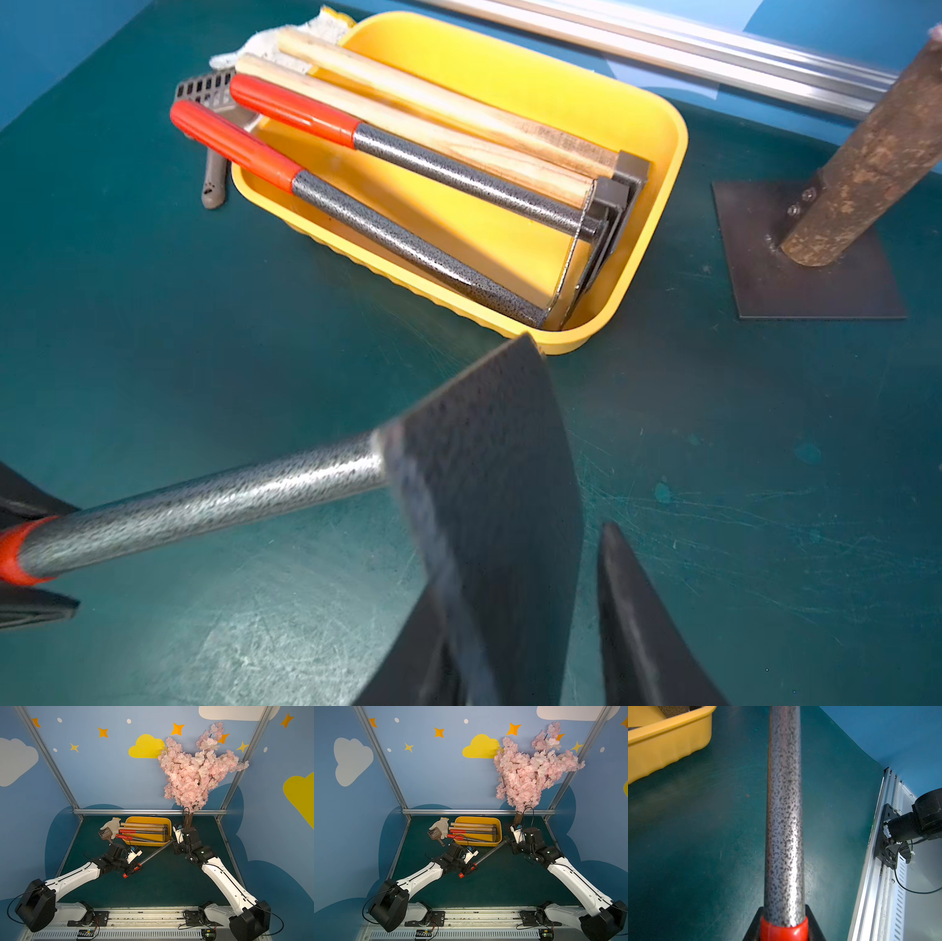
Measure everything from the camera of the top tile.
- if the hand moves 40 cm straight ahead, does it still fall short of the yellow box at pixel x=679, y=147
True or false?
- false
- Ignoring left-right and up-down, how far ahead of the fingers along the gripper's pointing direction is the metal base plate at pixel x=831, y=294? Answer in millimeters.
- 288 mm
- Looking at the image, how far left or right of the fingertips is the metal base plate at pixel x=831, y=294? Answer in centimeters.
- right 26.8 cm
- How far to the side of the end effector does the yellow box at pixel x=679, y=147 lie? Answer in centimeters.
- right 12.2 cm
